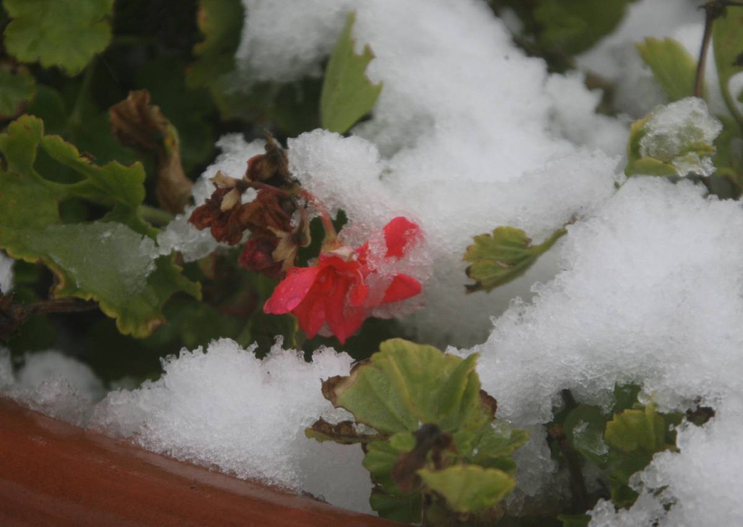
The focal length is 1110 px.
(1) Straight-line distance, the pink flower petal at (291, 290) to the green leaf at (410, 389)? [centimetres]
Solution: 5.7 cm.
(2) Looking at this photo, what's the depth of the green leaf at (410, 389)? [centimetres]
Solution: 32.5 cm.
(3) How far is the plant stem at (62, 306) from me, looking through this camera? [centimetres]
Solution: 40.1 cm.
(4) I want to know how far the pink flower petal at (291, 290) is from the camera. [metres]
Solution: 0.358 m.
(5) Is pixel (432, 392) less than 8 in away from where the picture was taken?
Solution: Nope.
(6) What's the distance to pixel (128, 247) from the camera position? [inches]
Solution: 16.2 in.
